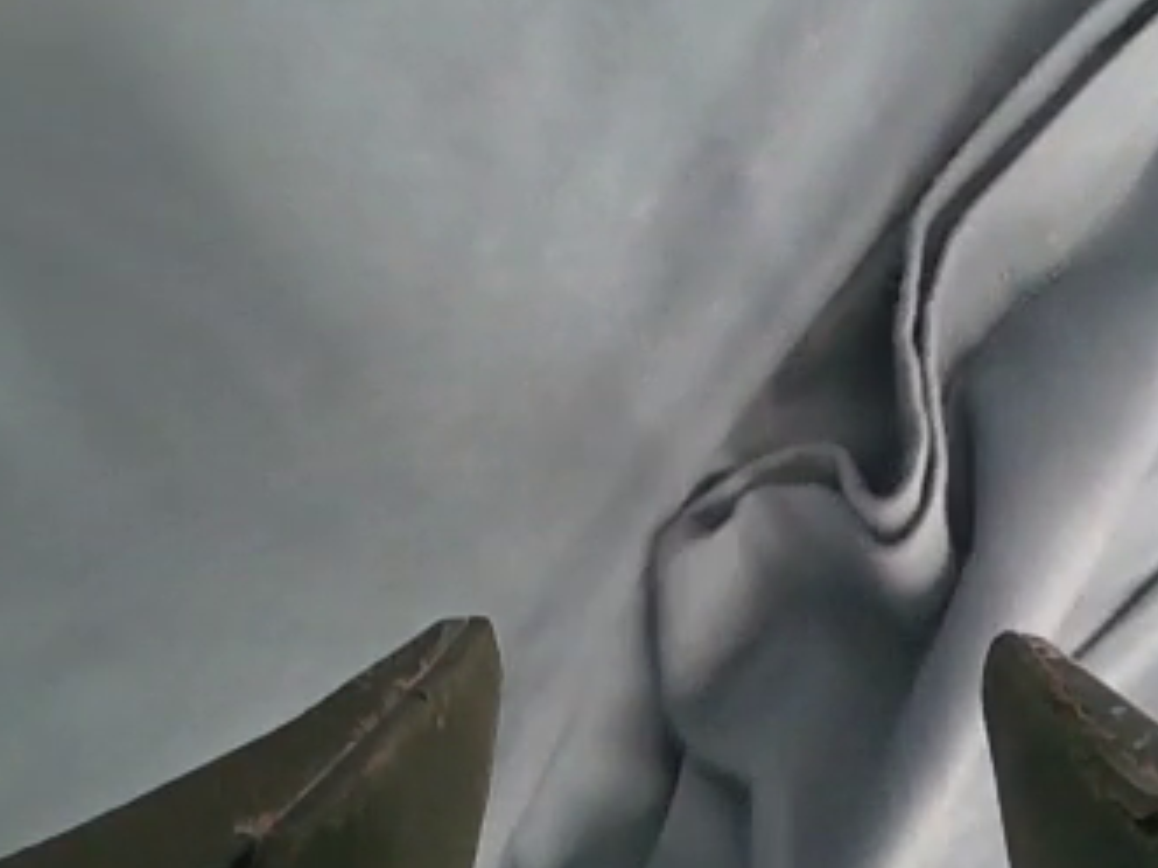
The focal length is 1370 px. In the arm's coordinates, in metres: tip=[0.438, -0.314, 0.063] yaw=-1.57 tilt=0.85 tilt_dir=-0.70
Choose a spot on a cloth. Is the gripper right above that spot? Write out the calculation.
Cloth: at (764, 169)
Going straight down, the gripper lands at: (569, 569)
Offset right in the image ~ 0.031 m
Offset up in the image ~ 0.051 m
Image right, in the arm's axes = (cos(yaw), sin(yaw)) = (cos(-1.57), sin(-1.57)) = (0.001, -1.000)
Image up, in the arm's axes = (-sin(yaw), cos(yaw)) = (1.000, 0.001)
Move = offset right * image right + offset up * image up = 0.031 * (0.001, -1.000) + 0.051 * (1.000, 0.001) = (0.051, -0.031) m
New position = tip + move = (0.438, -0.314) + (0.051, -0.031) = (0.489, -0.345) m
Length of the move = sqrt(0.051**2 + (-0.031)**2) = 0.060 m
Lined up (within 0.02 m)? 0.060 >= 0.02, so no
